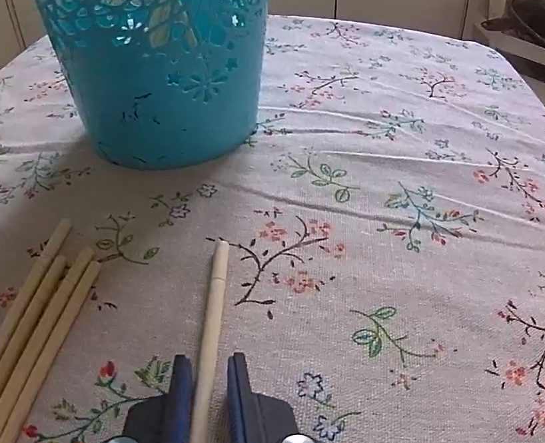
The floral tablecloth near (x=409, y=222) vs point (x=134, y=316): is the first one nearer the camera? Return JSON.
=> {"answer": false}
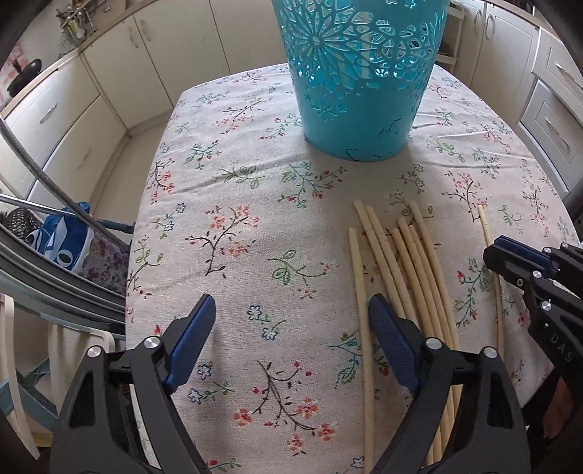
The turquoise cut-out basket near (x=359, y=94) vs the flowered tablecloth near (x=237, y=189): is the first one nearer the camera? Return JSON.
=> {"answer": true}
